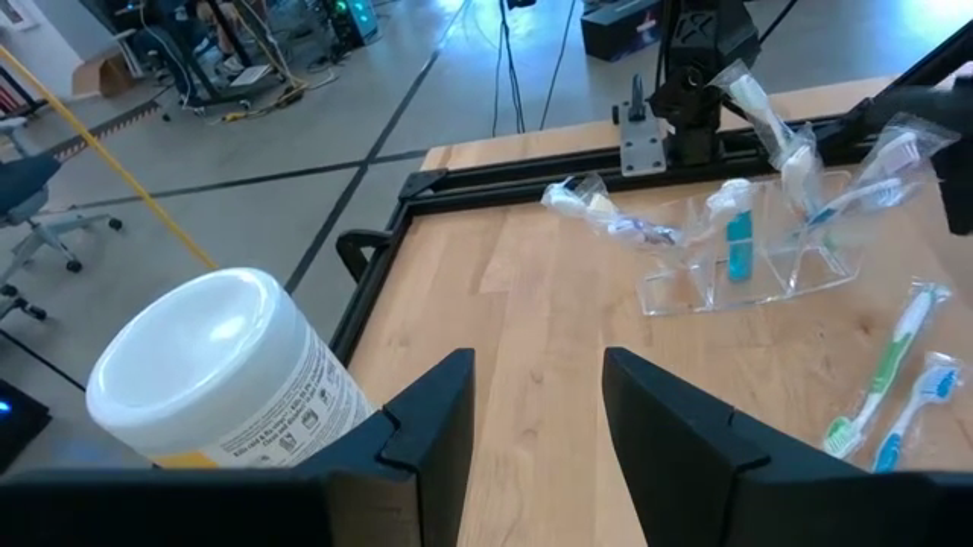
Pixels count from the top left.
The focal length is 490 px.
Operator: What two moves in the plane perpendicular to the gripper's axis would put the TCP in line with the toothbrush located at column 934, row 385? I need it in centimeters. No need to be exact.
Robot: Just 29 centimetres right and 12 centimetres down.
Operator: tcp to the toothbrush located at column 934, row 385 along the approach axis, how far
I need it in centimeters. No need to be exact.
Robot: 19 centimetres along the approach axis.
